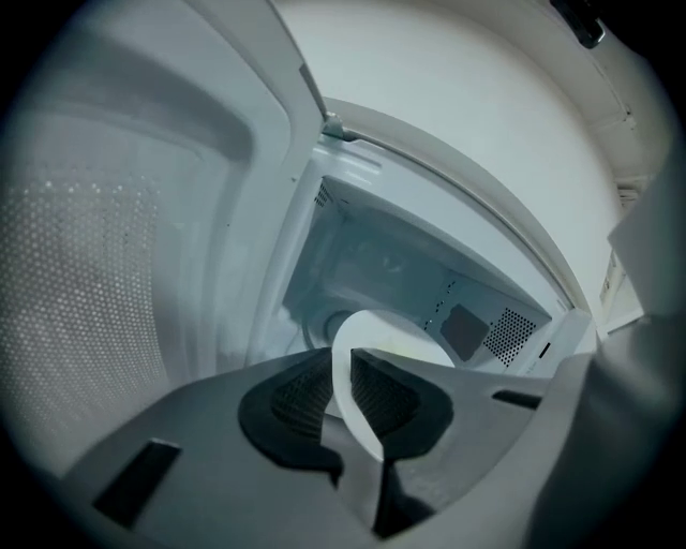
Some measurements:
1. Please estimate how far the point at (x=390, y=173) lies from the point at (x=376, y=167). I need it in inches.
0.4 in
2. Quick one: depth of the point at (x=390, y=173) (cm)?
9.0 cm
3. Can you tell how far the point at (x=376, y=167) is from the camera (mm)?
90 mm
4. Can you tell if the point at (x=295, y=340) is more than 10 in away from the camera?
no
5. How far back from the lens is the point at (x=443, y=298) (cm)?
33.9 cm
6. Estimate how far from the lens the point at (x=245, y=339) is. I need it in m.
0.111 m
